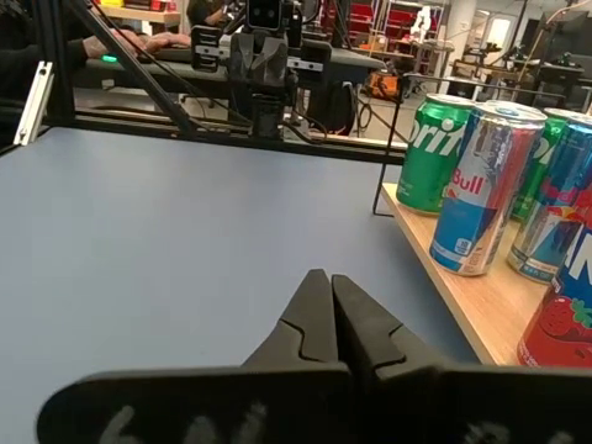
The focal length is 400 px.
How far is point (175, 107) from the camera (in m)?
0.627
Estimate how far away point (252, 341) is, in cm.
27.0
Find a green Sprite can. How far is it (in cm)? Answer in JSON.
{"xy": [443, 111], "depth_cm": 38.6}
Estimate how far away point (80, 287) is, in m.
0.293
